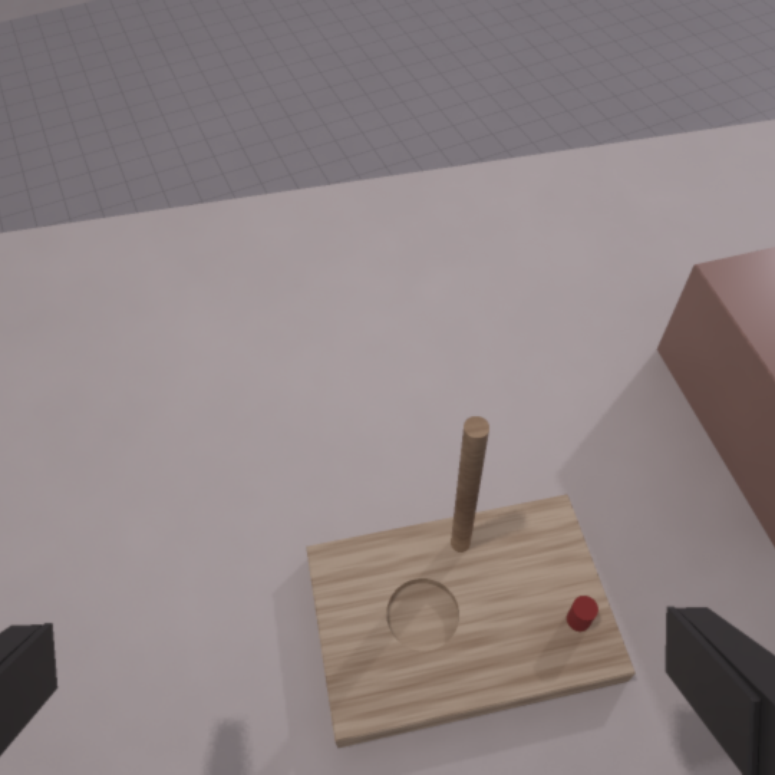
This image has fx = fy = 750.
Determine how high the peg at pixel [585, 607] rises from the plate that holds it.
~1 cm.
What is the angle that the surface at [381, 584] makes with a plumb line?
~90°.
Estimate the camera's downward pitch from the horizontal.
~55°.
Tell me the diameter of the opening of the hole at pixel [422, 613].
~2 cm.
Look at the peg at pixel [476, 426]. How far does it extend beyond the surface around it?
~7 cm.
